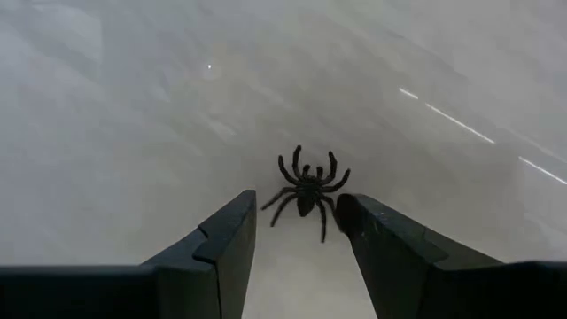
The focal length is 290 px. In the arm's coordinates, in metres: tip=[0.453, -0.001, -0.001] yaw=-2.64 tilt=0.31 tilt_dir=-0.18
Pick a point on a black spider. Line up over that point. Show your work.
Black spider: at (306, 188)
Where the gripper would land: (310, 208)
Gap right in the picture ≈ -0.001 m
Gap up in the picture ≈ 0.008 m
Picture right, in the arm's axes = (cos(yaw), sin(yaw)) = (cos(-2.64), sin(-2.64)) = (-0.877, -0.481)
Picture up, in the arm's axes = (-sin(yaw), cos(yaw)) = (0.481, -0.877)
Move = gap right * picture right + gap up * picture up = -0.001 * (-0.877, -0.481) + 0.008 * (0.481, -0.877) = (0.005, -0.007) m
Goal = tip + move = (0.453, -0.001) + (0.005, -0.007) = (0.458, -0.008) m
Length of the move = sqrt(0.005^2 + (-0.007)^2) = 0.009 m
Lined up before the move (within 0.02 m)? 0.009 < 0.02, so yes
